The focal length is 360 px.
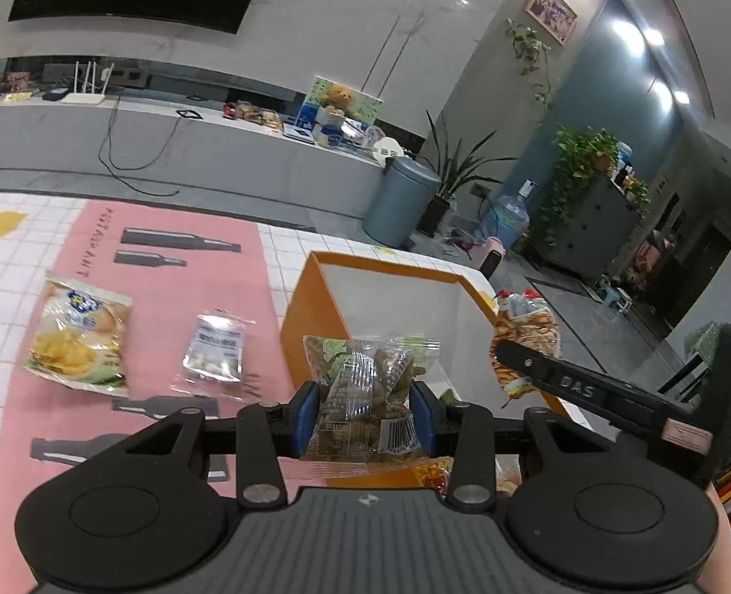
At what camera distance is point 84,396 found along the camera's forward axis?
0.722 feet

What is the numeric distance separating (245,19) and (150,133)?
0.63 m

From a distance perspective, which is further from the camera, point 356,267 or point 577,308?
point 577,308

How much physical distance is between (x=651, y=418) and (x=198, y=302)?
1.326 feet

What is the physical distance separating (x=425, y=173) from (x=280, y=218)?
654 mm

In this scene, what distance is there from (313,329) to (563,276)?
3.15m

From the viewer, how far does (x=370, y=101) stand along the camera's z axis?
157.8 centimetres

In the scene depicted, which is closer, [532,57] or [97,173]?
[97,173]

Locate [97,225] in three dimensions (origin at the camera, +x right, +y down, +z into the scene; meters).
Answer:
(-0.357, -0.097, 0.372)

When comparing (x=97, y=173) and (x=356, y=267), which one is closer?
(x=356, y=267)

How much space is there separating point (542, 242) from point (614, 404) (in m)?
2.67

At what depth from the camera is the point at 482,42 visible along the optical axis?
4.959 feet

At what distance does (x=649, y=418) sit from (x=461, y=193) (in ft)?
7.37

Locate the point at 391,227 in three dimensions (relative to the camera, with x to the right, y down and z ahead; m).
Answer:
(0.117, -0.316, 1.619)

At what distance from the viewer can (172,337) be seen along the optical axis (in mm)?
313

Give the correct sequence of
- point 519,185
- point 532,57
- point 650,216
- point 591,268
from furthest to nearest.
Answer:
1. point 650,216
2. point 591,268
3. point 519,185
4. point 532,57

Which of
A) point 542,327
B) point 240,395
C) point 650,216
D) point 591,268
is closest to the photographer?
point 542,327

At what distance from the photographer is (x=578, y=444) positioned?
73mm

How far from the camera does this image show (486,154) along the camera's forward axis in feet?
6.58

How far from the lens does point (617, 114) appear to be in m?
2.05

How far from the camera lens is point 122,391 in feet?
0.79

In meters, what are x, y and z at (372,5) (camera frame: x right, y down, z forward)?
(0.030, -1.338, 1.244)

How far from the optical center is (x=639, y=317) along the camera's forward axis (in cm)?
338.7
